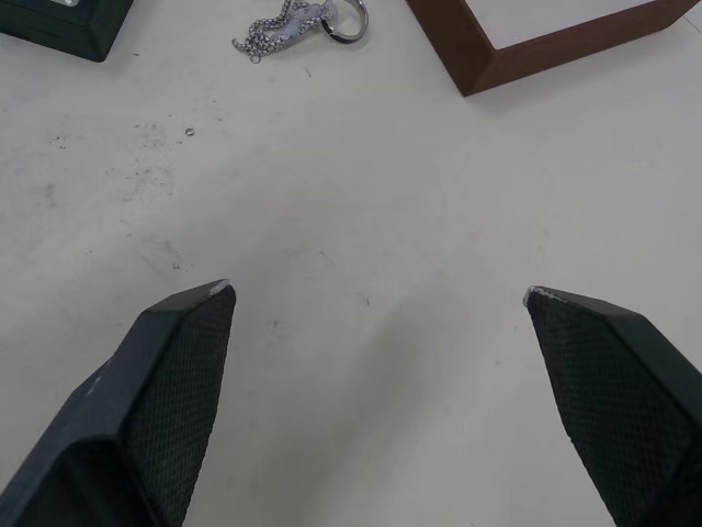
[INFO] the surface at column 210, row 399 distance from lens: 8.4 centimetres
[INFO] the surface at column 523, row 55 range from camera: 18.9 centimetres
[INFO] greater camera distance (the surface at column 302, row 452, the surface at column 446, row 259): the surface at column 446, row 259
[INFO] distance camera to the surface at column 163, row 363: 6.4 centimetres
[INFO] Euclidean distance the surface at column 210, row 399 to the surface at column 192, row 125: 11.7 centimetres
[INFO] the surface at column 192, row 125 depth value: 16.4 centimetres
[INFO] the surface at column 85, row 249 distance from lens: 14.3 centimetres
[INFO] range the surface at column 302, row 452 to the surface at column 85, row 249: 9.9 centimetres
